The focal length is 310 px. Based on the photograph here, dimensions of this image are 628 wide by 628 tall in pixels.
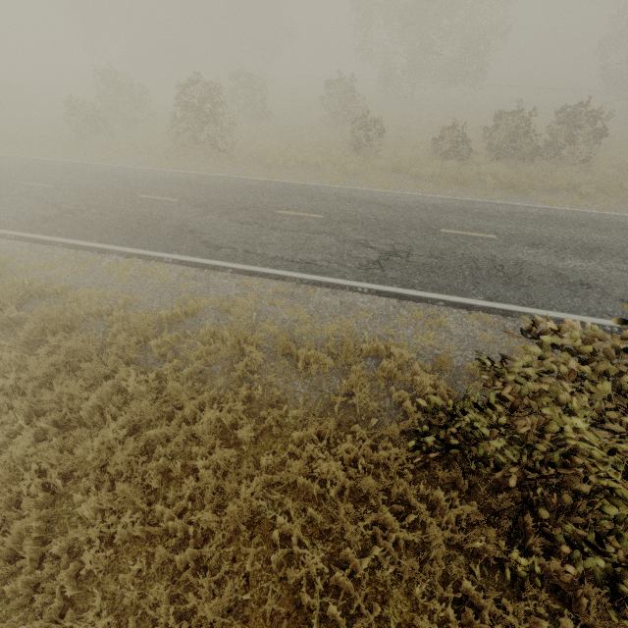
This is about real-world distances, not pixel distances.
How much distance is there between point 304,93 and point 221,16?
1420 cm

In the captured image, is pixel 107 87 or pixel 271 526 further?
pixel 107 87

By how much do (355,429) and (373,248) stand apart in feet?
19.5

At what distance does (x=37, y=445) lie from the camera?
4.96 m

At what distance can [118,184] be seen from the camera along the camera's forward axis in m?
13.6

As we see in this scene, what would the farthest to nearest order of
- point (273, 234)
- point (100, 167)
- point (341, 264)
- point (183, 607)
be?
point (100, 167) > point (273, 234) > point (341, 264) > point (183, 607)

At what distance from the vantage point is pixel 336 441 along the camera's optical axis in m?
5.51

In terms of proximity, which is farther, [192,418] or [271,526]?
[192,418]

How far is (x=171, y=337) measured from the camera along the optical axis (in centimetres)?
675

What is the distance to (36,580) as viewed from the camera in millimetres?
4023

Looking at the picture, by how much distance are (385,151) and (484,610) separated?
19.9 meters

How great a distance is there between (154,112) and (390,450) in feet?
96.0

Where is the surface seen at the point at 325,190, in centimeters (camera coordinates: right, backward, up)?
(49, -1351, 530)

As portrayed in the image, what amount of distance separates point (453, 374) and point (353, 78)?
23566 millimetres

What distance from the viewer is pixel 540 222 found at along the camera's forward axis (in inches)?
444

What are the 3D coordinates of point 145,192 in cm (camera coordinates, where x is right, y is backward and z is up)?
(-693, -1292, 499)

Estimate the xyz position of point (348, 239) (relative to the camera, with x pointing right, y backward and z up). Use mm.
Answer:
(1120, -10094, 2381)

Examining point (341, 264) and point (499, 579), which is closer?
point (499, 579)

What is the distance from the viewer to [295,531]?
4.25 m

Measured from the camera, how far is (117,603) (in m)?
3.90

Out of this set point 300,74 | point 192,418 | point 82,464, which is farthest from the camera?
point 300,74
